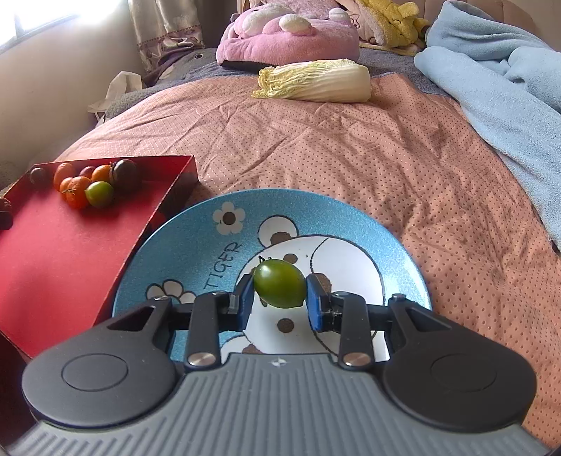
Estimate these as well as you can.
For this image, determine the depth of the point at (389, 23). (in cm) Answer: 81.8 cm
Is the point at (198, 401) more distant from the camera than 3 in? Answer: no
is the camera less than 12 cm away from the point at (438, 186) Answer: no
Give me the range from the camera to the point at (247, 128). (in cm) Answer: 35.7 cm
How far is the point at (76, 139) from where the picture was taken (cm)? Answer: 89.1 cm
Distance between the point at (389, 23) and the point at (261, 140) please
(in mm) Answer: 1018 mm
